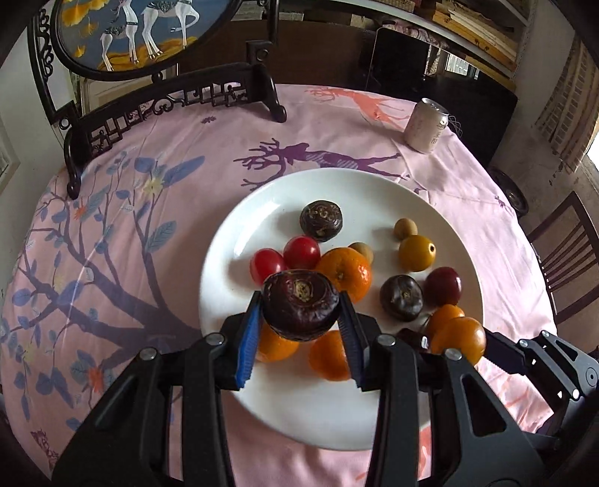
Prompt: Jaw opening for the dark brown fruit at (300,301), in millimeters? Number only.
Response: 36

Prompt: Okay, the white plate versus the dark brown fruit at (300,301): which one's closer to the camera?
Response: dark brown fruit

